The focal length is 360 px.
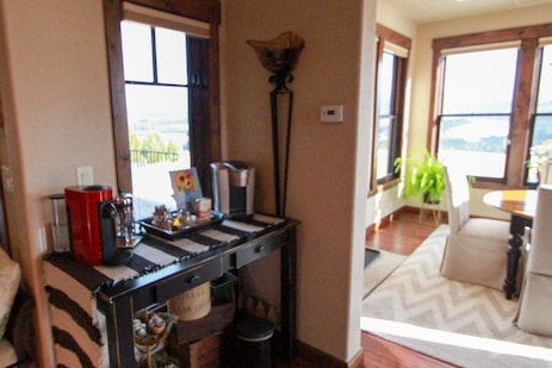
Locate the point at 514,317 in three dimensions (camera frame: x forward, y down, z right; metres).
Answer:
(2.83, 0.98, 1.73)

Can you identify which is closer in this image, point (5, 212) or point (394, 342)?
point (5, 212)

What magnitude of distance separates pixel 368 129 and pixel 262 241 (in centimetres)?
81

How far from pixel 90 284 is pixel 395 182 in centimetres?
463

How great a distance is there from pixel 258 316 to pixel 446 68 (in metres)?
4.47

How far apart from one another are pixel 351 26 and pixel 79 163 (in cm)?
146

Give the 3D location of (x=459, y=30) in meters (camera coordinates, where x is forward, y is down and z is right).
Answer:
(4.99, -1.97, 2.33)

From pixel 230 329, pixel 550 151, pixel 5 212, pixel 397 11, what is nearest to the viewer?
pixel 5 212

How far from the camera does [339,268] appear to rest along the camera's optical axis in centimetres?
202

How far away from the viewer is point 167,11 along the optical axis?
1946 mm

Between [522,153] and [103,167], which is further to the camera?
[522,153]

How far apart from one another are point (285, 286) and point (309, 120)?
96 cm

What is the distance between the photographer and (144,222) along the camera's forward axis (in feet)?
6.24

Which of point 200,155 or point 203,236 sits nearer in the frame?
point 203,236

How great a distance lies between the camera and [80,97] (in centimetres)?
162

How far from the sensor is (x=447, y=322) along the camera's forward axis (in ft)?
9.06

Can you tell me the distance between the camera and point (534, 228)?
2.61 meters

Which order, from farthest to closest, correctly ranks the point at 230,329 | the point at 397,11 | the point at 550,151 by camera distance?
1. the point at 397,11
2. the point at 550,151
3. the point at 230,329

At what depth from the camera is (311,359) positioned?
2190 millimetres

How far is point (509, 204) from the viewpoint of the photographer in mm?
3191

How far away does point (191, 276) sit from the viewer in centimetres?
151

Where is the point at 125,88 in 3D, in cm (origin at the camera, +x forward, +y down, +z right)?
(183, -49, -78)

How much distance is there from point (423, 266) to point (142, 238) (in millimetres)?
2955
